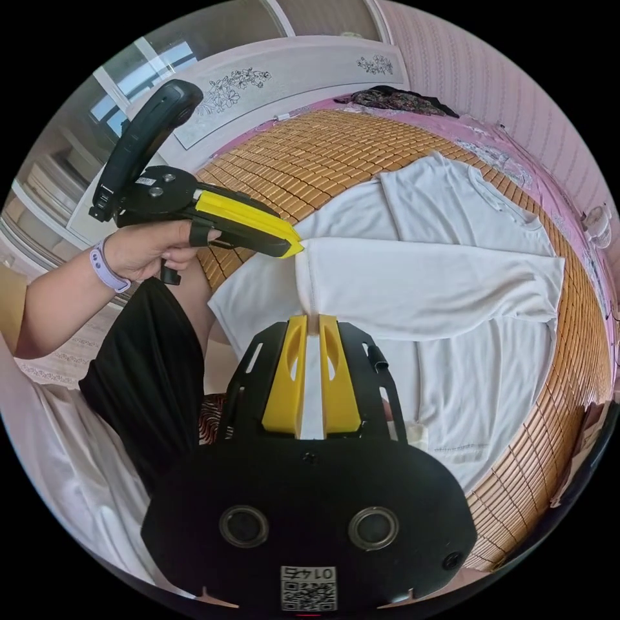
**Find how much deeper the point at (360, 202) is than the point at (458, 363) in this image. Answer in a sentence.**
It's 3.7 inches farther away.

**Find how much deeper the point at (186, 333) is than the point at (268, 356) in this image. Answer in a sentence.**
It's 6.4 inches farther away.

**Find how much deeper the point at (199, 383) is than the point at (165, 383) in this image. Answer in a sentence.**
It's 2.8 inches farther away.

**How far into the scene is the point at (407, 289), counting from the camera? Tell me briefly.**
Depth: 7.7 inches.

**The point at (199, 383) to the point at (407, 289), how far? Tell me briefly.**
13.5 inches

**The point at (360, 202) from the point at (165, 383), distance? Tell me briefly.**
Roughly 15.7 inches in a straight line.

